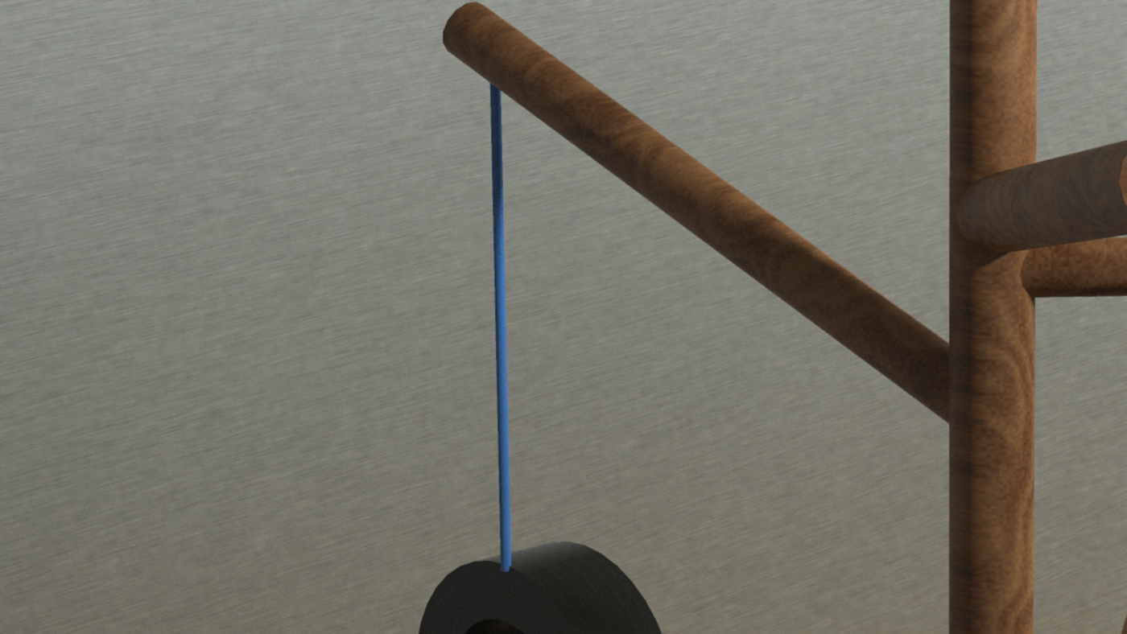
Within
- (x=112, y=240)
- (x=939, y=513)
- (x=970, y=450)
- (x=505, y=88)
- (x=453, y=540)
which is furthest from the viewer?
(x=939, y=513)

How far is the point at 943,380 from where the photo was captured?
27.90 inches

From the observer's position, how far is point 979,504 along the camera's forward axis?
705mm

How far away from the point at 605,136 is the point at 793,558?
0.620 meters

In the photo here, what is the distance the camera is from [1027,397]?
70.3 centimetres

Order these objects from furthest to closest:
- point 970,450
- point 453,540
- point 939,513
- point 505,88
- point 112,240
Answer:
point 939,513
point 453,540
point 112,240
point 505,88
point 970,450

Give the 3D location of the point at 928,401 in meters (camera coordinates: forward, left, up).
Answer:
(0.712, -0.059, -0.014)

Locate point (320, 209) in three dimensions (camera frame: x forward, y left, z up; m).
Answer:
(1.180, 0.065, 0.029)

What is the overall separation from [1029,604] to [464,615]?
0.145m

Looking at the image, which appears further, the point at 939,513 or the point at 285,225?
the point at 939,513

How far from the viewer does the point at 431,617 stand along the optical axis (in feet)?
2.723

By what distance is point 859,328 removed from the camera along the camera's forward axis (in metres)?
0.721

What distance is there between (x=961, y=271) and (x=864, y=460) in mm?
697

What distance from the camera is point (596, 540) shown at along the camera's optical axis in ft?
4.236

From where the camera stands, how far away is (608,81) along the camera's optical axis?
1268mm

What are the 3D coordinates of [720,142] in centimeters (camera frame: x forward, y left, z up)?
(131.3, -4.7, 5.2)

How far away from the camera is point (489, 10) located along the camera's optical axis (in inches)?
31.08

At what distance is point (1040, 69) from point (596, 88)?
68.8 cm

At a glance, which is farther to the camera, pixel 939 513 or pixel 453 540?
pixel 939 513

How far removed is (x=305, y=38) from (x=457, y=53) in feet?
1.254

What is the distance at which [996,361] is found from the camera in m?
0.699

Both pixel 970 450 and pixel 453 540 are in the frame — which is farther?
pixel 453 540
